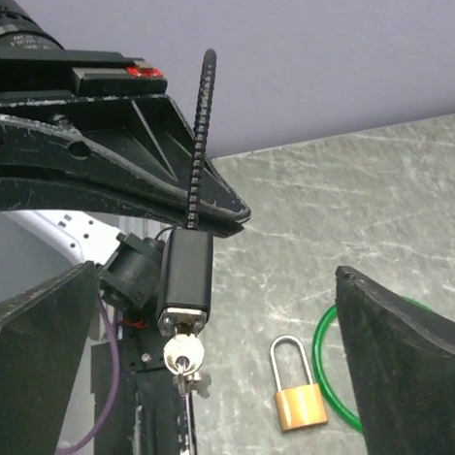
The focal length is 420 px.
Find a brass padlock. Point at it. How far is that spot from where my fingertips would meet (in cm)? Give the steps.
Where the fingertips would meet: pixel (213, 273), depth ≈ 14.9 cm
Brass padlock: pixel (300, 406), depth ≈ 50.5 cm
Ahead = object depth - fingertip depth = 50.5 - 14.9 = 35.6 cm
Right of the fingertips ≈ 9.1 cm
Down from the fingertips ≈ 20.5 cm
Straight-line distance = sqrt(ahead^2 + right^2 + down^2) = sqrt(35.6^2 + 9.1^2 + 20.5^2) = 42.1 cm
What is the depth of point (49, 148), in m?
0.173
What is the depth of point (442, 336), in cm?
8.2
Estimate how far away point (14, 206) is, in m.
0.189
